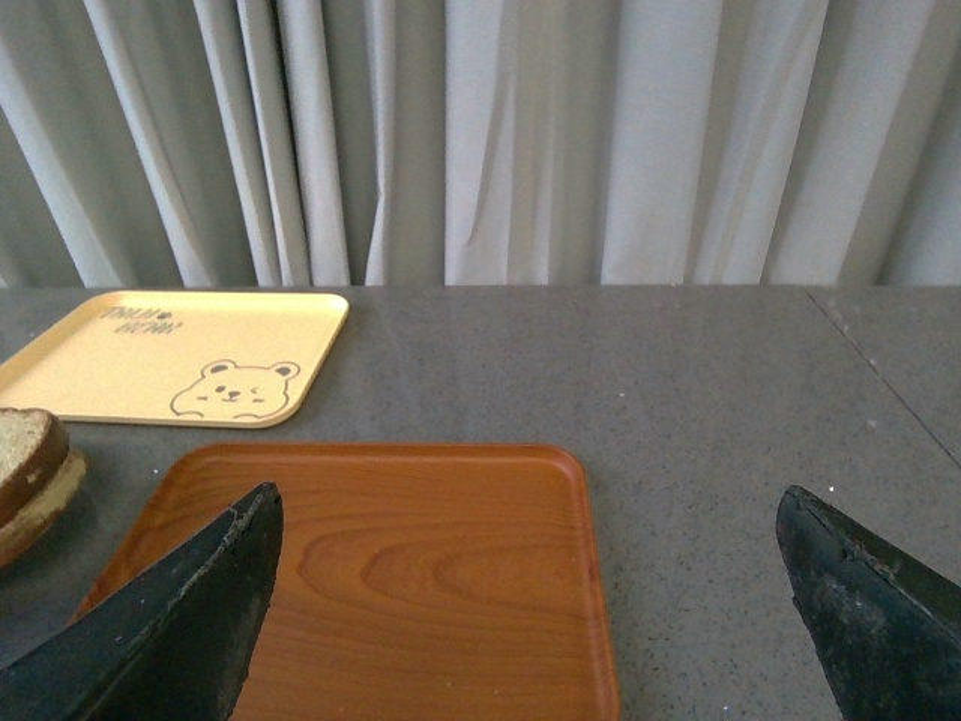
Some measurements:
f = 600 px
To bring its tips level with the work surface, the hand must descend 243 mm.
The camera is 318 mm above the work surface.
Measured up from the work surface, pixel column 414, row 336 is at 0 mm.
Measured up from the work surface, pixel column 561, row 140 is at 167 mm.
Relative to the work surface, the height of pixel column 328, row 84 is 224 mm.
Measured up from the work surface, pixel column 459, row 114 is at 197 mm.
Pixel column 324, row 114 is 197 mm above the work surface.
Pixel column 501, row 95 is 216 mm above the work surface.
